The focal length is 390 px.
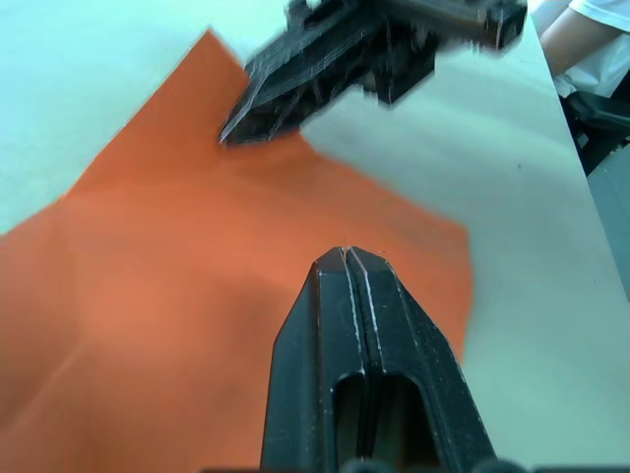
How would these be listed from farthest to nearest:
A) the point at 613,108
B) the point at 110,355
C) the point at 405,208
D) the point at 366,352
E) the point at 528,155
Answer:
the point at 613,108, the point at 528,155, the point at 405,208, the point at 110,355, the point at 366,352

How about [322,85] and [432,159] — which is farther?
[432,159]

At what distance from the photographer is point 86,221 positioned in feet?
0.43

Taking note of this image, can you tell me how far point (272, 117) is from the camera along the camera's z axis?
0.15m

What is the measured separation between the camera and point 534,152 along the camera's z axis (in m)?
0.27

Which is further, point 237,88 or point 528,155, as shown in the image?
point 528,155

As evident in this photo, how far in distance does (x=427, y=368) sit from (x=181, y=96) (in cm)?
12.6

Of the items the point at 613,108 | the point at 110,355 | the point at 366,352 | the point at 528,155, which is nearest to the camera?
the point at 366,352

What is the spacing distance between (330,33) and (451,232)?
10.5cm

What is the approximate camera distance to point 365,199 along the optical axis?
0.573ft

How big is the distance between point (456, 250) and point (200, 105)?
0.13 metres

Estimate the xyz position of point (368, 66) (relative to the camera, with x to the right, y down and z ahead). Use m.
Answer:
(0.021, -0.067, 0.152)

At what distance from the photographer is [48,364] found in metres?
0.11

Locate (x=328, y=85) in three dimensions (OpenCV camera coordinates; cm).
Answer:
(0.5, -5.7, 14.7)

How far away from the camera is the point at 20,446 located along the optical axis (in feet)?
0.34

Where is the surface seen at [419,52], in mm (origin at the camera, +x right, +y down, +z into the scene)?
(41, -72, 151)

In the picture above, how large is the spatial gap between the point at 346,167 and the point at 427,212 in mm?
46

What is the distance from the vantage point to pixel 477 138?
26.3 centimetres

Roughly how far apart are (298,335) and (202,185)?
0.330 ft

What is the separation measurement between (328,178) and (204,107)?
60 mm

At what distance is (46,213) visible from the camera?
0.13m

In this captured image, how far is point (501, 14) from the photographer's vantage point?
0.12 m

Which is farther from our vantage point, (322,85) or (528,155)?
(528,155)
